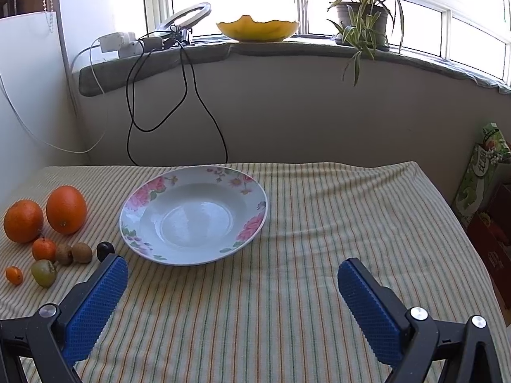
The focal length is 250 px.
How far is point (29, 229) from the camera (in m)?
0.281
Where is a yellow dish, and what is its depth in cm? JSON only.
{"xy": [257, 29], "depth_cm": 45.2}
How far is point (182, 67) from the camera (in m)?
0.500
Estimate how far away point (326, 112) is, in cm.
53.1
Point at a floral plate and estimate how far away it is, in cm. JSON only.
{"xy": [193, 221], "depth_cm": 30.9}
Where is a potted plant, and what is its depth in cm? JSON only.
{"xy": [364, 20], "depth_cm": 35.9}
